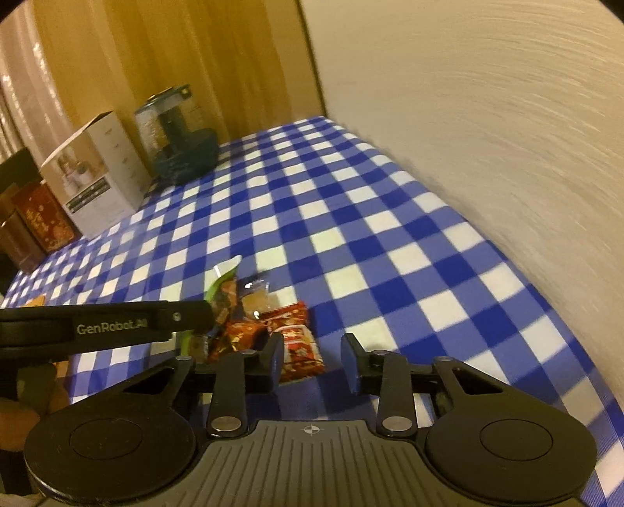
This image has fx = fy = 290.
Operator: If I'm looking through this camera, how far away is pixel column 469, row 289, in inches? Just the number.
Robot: 7.5
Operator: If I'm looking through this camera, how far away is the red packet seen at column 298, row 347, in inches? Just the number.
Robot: 7.2
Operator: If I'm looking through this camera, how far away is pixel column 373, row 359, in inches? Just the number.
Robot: 3.8
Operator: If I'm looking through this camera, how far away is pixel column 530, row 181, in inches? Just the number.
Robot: 5.9
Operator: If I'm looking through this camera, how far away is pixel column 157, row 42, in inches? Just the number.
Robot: 14.0
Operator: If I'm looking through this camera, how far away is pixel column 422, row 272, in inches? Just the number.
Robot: 8.4
